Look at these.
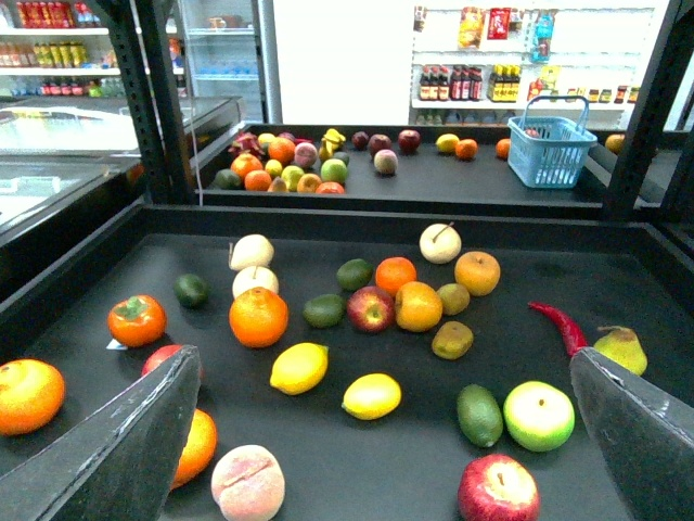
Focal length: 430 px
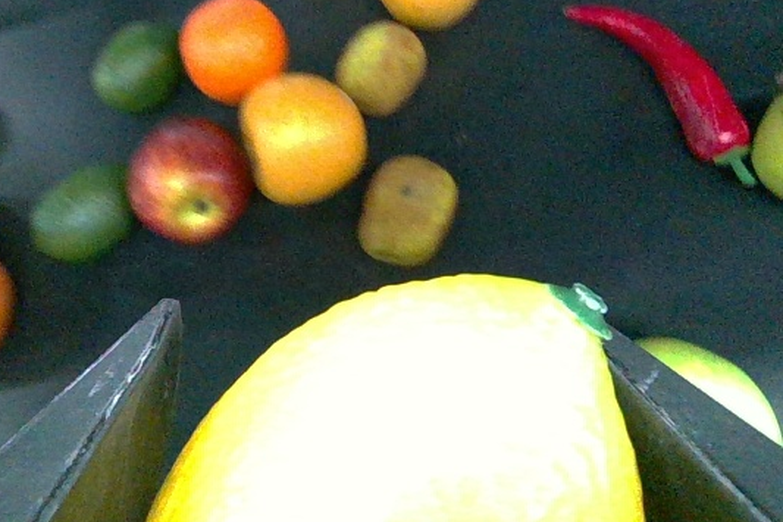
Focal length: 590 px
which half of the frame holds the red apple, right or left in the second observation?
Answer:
left
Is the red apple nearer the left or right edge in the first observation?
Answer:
right
